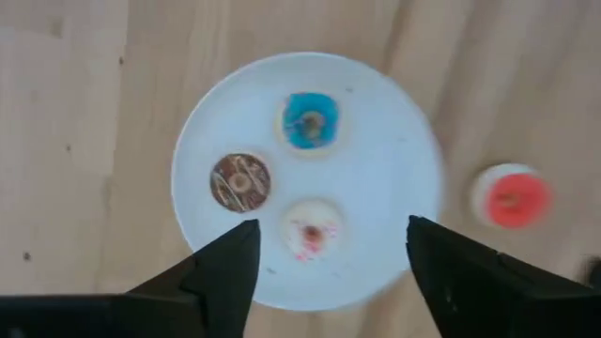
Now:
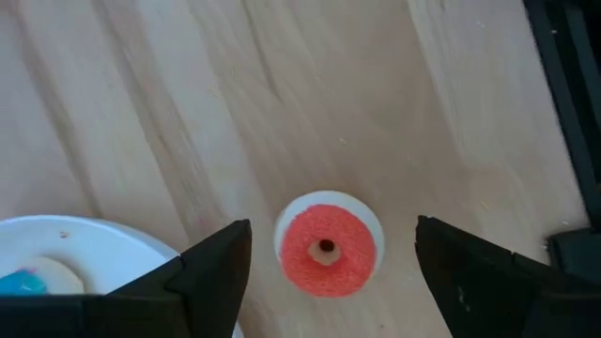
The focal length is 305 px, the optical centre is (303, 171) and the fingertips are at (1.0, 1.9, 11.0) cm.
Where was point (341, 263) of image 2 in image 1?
[518, 208]
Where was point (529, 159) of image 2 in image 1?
out of view
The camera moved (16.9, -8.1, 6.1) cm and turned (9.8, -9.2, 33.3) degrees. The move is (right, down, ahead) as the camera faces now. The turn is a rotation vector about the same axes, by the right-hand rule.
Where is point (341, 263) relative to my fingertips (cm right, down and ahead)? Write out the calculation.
In image 1: (518, 208)
Lens distortion: small
Corrected for the turn = (518, 208) rotated by (-9.8, 9.2, -33.3) degrees = (597, 109)
Shift in x = 597 - 341 = 256 px
Pixels from centre = 597 - 303 = 294 px
Depth = (focal length * move right - pixels from centre * move ahead) / shift = (305 * 16.9 - 294 * 6.1) / 256 = (5154.5 - 1793.4) / 256 = 3361.1 / 256 = 13.1 cm
Right of the camera = (x - centre x) * depth / focal length = (341 - 303) * 13.1 / 305 = 1.6 cm
Down from the camera = (y - centre y) * depth / focal length = (263 - 171) * 13.1 / 305 = 4.0 cm
Offset = (right, down, depth) - fingertips = (1.6, 4.0, 13.1) - (1.0, 1.9, 11.0) = (0.6, 2.1, 2.1) cm
Between the fingers? no
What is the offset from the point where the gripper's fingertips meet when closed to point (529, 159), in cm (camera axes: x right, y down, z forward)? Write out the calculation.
In image 1: out of view, so can't triangulate
Depth: about 14.4 cm
Right of the camera = (x - centre x) * depth / focal length = (529 - 303) * 14.4 / 305 = 10.7 cm
Down from the camera = (y - centre y) * depth / focal length = (159 - 171) * 14.4 / 305 = -0.6 cm
Offset = (right, down, depth) - fingertips = (10.7, -0.6, 14.4) - (1.0, 1.9, 11.0) = (9.7, -2.5, 3.4) cm
Between the fingers? no
